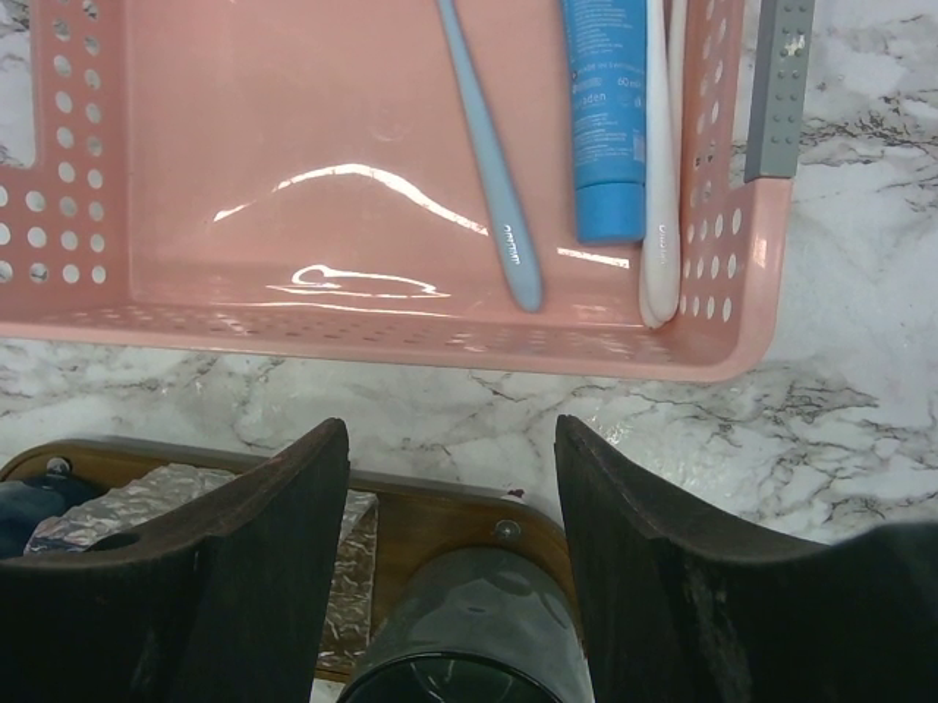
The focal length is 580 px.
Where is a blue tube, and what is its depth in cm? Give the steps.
Pixel: (607, 30)
Edges: (573, 122), (645, 122)
Span in pixels = 645 − 573 = 72 px
Physical span ≈ 2.9 cm
Depth = focal length × physical span / span in pixels = 580 × 2.9 / 72 = 23.4 cm
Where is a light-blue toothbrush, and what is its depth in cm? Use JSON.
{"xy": [509, 227], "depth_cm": 25.5}
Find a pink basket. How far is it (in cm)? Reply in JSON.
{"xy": [252, 182], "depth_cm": 27.7}
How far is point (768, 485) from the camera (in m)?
0.268
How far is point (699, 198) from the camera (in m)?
0.230
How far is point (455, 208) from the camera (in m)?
0.267
